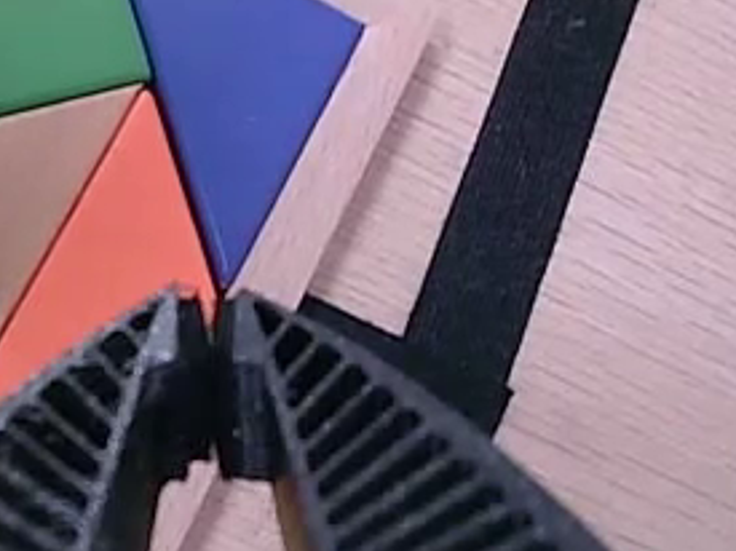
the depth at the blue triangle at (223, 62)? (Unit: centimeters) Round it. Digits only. 18
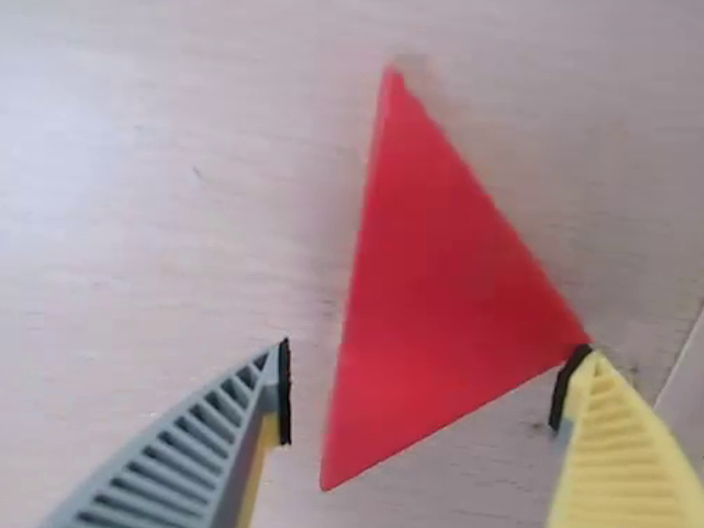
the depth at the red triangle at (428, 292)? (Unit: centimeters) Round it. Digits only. 12
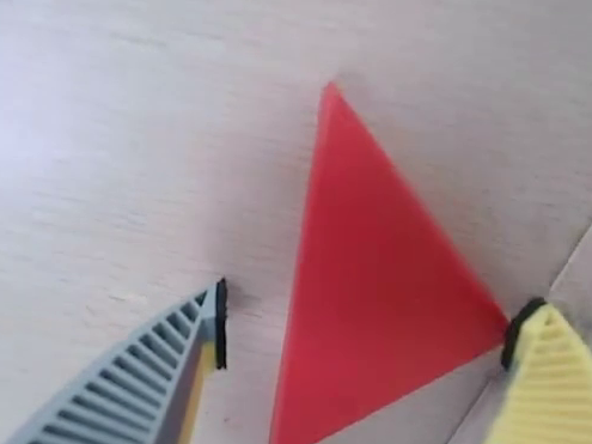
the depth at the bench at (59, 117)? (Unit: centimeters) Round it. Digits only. 11
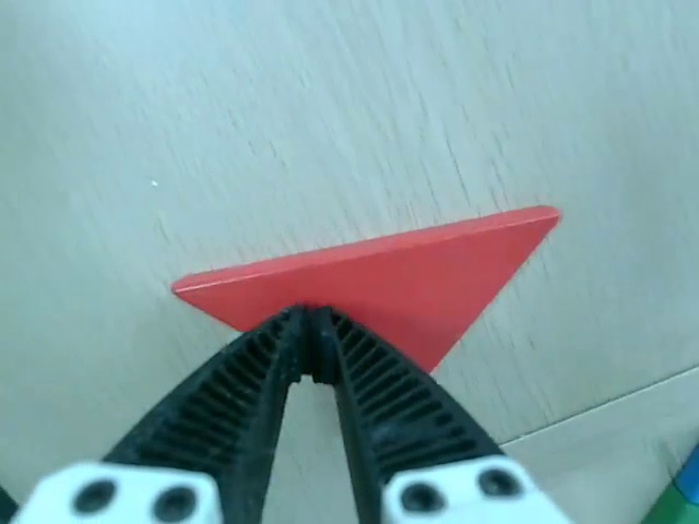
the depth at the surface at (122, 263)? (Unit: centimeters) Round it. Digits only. 13
